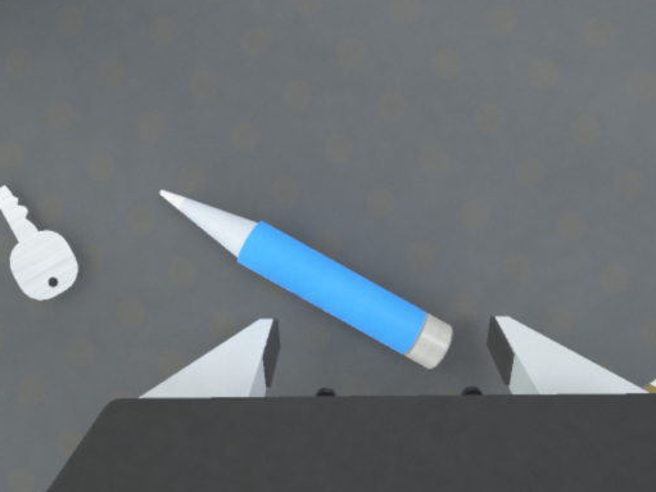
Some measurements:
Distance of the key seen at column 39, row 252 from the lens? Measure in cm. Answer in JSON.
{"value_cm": 17.6}

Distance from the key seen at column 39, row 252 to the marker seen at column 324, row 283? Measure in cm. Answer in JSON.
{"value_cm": 11.1}

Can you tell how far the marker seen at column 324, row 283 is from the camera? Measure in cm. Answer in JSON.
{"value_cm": 15.3}

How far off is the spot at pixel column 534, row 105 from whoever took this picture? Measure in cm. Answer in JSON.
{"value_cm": 16.1}

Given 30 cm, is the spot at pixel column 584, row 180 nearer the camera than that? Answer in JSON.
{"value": true}

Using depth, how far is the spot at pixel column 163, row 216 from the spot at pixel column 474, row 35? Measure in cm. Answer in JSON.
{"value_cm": 13.5}

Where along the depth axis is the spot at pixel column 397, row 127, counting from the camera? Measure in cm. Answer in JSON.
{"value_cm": 16.6}

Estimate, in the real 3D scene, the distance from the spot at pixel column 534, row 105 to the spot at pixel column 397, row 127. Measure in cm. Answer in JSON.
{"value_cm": 5.1}

